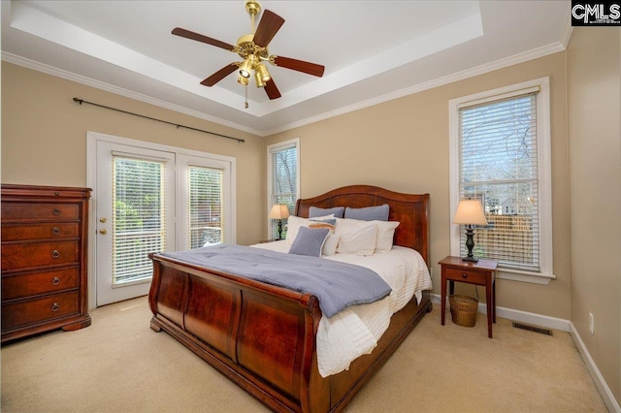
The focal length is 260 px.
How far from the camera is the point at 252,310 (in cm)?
166

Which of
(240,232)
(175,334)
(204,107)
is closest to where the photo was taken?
(175,334)

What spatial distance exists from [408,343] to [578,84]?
2584 millimetres

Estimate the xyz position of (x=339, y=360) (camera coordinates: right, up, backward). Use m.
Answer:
(0.14, -0.75, -1.25)

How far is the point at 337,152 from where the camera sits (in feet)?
13.4

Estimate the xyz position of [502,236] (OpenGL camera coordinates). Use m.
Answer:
(2.04, -0.32, -2.74)

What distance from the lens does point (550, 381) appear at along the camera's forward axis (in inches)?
69.1

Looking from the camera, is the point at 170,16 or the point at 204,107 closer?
the point at 170,16

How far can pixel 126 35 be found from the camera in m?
2.73

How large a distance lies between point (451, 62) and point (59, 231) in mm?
4399

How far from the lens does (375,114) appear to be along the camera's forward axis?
3.68 meters

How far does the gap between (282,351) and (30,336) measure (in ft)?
8.70

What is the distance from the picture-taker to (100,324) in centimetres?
270

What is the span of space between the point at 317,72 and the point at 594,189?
7.37ft

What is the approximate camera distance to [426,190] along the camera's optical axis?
3217 mm

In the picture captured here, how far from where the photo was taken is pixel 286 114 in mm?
4301

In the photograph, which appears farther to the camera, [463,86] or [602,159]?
[463,86]

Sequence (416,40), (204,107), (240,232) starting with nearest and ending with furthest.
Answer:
(416,40), (204,107), (240,232)

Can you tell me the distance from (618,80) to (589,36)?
0.74 metres

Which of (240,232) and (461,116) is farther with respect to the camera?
(240,232)

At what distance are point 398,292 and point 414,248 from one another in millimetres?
1145

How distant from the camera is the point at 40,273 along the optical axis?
2420 mm

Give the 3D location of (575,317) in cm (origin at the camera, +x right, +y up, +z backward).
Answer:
(231, -97, -224)
